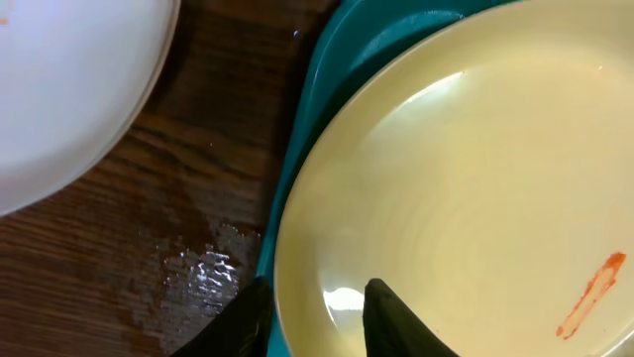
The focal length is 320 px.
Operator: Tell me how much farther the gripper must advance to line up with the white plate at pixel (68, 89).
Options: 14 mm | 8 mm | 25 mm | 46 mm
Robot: 46 mm
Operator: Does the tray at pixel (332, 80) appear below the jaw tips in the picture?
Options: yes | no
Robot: no
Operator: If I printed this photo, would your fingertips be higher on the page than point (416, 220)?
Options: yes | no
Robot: no
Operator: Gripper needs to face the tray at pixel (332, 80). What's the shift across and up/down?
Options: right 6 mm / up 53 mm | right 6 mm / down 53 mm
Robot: right 6 mm / up 53 mm
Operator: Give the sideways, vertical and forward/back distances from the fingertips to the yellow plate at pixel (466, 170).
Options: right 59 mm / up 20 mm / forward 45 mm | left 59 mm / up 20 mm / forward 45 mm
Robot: right 59 mm / up 20 mm / forward 45 mm
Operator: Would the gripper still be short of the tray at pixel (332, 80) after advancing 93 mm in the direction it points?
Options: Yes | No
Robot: No
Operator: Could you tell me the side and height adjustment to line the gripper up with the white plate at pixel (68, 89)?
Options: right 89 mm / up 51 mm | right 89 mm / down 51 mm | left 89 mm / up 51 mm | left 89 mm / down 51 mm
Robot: left 89 mm / up 51 mm
